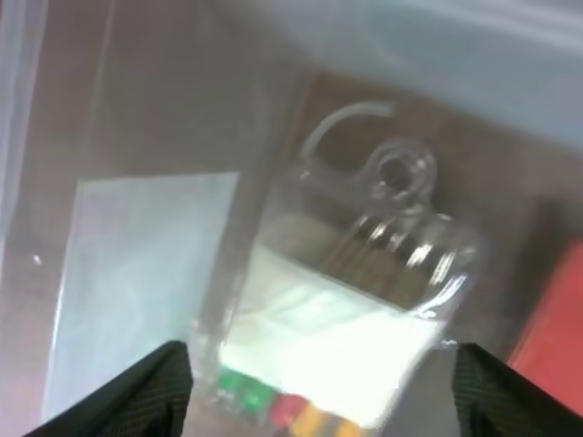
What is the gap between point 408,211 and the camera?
0.143 meters

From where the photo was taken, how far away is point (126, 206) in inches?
8.02

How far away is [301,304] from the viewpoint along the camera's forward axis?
0.133m

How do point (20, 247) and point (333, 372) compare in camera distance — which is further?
point (20, 247)

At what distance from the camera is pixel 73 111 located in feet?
0.682

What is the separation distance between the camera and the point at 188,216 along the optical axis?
18.8 cm

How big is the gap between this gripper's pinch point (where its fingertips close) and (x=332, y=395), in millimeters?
50

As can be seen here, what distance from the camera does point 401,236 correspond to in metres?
0.144

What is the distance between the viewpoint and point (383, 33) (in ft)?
0.454

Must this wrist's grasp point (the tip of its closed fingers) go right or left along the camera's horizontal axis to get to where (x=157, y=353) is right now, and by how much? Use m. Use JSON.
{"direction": "left", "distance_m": 0.034}

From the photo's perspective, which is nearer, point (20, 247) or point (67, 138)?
point (67, 138)

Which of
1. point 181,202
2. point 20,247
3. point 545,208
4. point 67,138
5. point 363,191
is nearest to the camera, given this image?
point 545,208

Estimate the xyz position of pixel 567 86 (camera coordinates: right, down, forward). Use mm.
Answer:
(87, -42, 118)

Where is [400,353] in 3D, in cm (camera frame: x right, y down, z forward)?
(3.7, 4.5, 13.0)

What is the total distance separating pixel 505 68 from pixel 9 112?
0.249m

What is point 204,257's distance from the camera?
18.9cm

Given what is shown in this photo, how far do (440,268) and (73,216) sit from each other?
191 millimetres

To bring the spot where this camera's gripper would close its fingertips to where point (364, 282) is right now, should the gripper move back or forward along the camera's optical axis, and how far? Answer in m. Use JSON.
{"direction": "forward", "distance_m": 0.039}

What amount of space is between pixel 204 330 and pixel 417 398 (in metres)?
0.103

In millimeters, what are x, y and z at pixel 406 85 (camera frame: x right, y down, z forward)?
(41, -48, 138)

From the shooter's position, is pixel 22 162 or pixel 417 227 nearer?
pixel 417 227

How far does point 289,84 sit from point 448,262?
0.092 m

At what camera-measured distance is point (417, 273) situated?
0.139m

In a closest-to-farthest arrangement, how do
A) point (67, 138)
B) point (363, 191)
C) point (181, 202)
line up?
point (363, 191)
point (181, 202)
point (67, 138)

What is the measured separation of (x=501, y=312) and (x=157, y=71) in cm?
17.5

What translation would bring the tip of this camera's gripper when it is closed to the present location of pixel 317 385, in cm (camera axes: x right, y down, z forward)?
(0.3, 2.4, 4.2)

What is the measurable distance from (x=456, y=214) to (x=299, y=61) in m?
0.084
